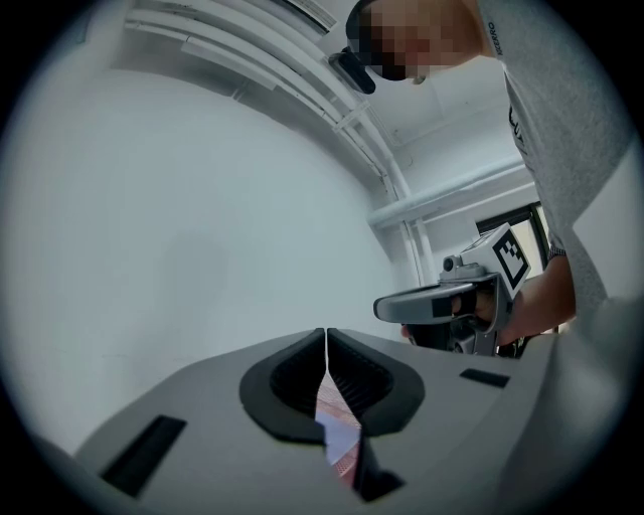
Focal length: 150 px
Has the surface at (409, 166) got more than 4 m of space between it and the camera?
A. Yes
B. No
B. No
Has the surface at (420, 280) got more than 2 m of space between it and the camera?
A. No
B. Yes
A. No
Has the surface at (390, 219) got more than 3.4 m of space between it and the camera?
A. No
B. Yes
A. No
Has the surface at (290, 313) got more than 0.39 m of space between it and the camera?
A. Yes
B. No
A. Yes
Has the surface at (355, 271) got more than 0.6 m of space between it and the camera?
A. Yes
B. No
A. Yes
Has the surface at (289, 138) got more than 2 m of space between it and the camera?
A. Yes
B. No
B. No
